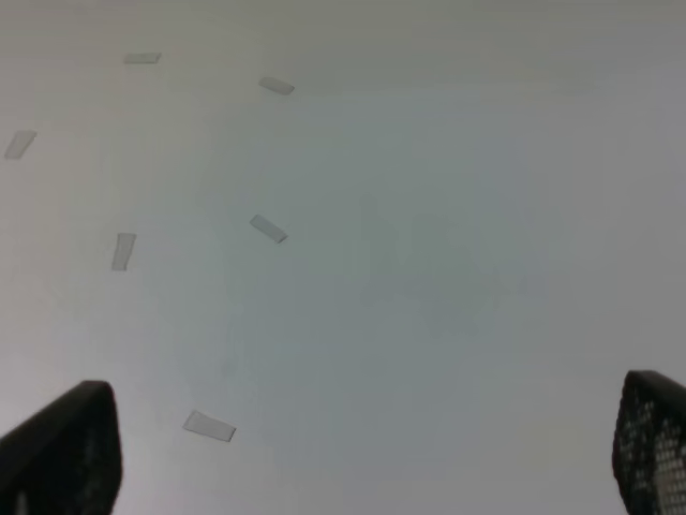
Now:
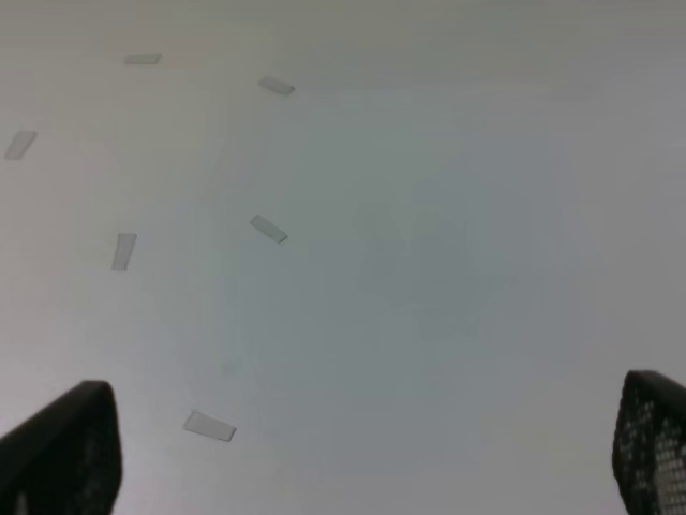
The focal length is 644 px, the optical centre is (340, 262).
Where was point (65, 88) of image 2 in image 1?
[65, 88]
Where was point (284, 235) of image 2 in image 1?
[284, 235]
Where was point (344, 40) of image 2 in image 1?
[344, 39]
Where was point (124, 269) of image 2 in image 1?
[124, 269]
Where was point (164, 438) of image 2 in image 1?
[163, 438]
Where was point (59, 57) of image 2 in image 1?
[58, 56]
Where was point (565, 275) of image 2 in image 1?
[565, 275]
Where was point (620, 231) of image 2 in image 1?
[620, 231]
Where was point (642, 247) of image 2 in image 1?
[643, 247]
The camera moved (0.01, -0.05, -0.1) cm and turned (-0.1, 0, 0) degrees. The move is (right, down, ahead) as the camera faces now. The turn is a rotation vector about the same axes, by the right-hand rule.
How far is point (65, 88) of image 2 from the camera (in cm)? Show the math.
In image 1: (65, 88)
Lens distortion: small
With the camera's turn undone = (65, 88) rotated by (0.1, 0, 0) degrees = (65, 87)
Disparity in y = 87 - 88 = -1 px, too small to triangulate
Depth by eye ≈ 55.7 cm
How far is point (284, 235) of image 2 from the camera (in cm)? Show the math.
In image 1: (284, 235)
Lens distortion: small
With the camera's turn undone = (284, 235) rotated by (0.1, 0, 0) degrees = (284, 234)
Disparity in y = 234 - 235 = -1 px, too small to triangulate
Depth by eye ≈ 44.5 cm
